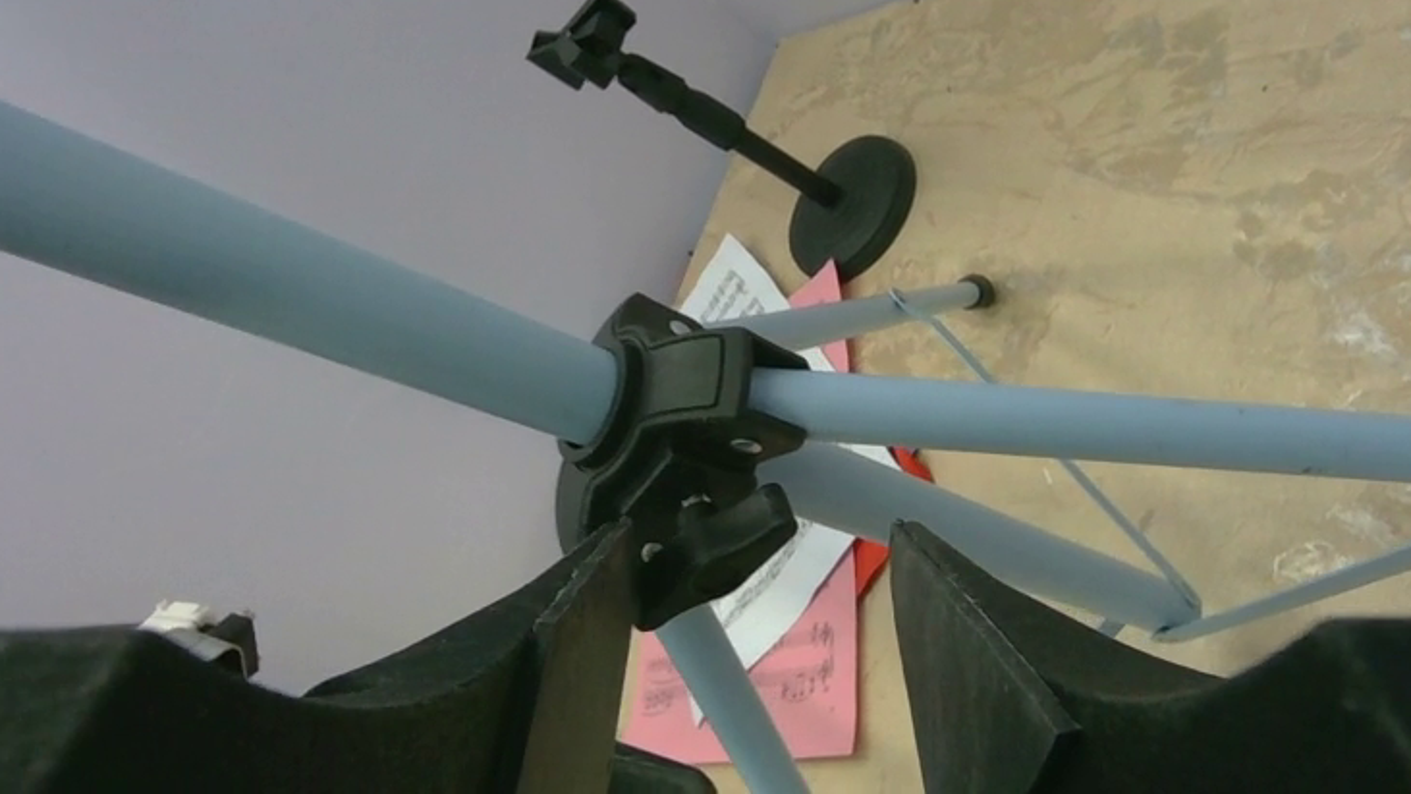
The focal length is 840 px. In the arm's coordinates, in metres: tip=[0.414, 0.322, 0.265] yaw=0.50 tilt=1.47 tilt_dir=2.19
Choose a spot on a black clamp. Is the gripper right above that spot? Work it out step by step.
Black clamp: pixel (661, 474)
Going straight down, the gripper lands at: (762, 547)
Offset right in the picture ≈ -0.010 m
Offset up in the picture ≈ 0.012 m
Picture right, in the arm's axes = (cos(yaw), sin(yaw)) = (cos(0.50), sin(0.50)) = (0.878, 0.479)
Picture up, in the arm's axes = (-sin(yaw), cos(yaw)) = (-0.479, 0.878)
Move = offset right · picture right + offset up · picture up = -0.010 · (0.878, 0.479) + 0.012 · (-0.479, 0.878) = (-0.015, 0.006) m
Goal = tip + move = (0.414, 0.322) + (-0.015, 0.006) = (0.399, 0.328) m
Distance to move = √((-0.015)² + 0.006²) = 0.016 m
Lined up (within 0.02 m)? 0.016 < 0.02, so yes
